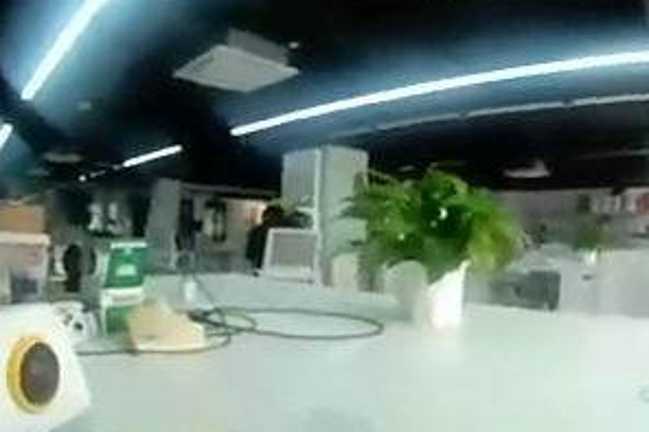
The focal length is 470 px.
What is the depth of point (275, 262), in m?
3.303
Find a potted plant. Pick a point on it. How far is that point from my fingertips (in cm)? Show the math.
Where the fingertips would meet: at (375, 418), depth ≈ 12.8 cm
Potted plant: at (435, 224), depth ≈ 85.8 cm
Ahead = object depth − fingertip depth = 85.8 − 12.8 = 73.0 cm
Right of the fingertips ≈ 17.2 cm
Down from the fingertips ≈ -6.2 cm
Total distance = √(ahead² + right² + down²) = √(73.0² + 17.2² + (-6.2)²) = 75.3 cm
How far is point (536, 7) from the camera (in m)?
2.856
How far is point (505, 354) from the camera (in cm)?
68.1
